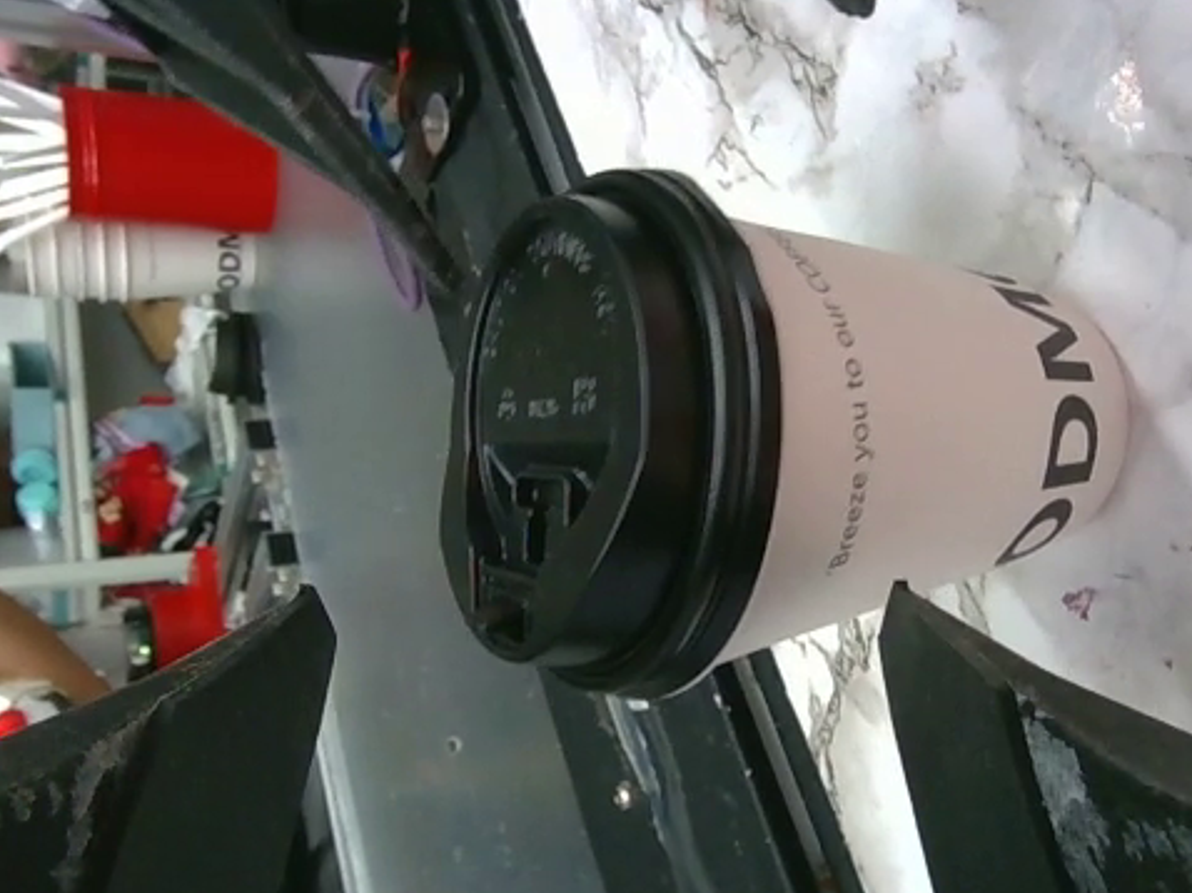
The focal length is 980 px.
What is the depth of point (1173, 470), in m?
0.198
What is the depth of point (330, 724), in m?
0.799
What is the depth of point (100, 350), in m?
2.431
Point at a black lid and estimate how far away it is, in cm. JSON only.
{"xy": [617, 402], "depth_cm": 14.6}
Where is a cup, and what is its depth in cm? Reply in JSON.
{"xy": [731, 427], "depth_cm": 13.9}
